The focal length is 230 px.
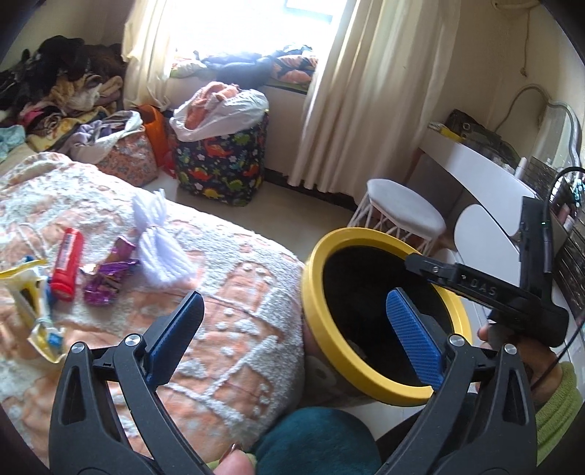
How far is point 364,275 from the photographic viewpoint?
365 mm

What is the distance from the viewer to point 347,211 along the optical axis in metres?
1.49

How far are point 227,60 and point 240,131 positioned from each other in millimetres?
693

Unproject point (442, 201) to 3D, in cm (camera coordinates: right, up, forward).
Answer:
(99.0, 20.5, 123.5)

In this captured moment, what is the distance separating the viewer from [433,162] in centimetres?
113.1

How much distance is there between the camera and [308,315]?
0.679 ft

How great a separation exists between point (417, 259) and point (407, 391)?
126 millimetres

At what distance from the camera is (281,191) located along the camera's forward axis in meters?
1.46

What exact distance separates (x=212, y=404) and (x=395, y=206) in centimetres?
74.3

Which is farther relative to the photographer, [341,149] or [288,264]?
[341,149]

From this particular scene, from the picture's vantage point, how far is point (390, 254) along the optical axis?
0.36 meters

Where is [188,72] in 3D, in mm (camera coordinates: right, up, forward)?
(-729, 1127, 1162)

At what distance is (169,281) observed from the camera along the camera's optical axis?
7.90 inches

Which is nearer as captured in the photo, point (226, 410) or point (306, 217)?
point (226, 410)

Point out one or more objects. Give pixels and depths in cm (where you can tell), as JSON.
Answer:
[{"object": "red tube", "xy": [67, 264]}, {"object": "yellow-rimmed bin", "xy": [369, 376], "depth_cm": 15.4}, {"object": "white stool", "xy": [406, 208], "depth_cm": 71.7}, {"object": "dinosaur-print bag", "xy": [223, 161], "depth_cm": 102.0}]

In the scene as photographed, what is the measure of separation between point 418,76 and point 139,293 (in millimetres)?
1353

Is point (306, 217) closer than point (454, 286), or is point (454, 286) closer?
point (454, 286)

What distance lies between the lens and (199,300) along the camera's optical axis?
4.05 inches
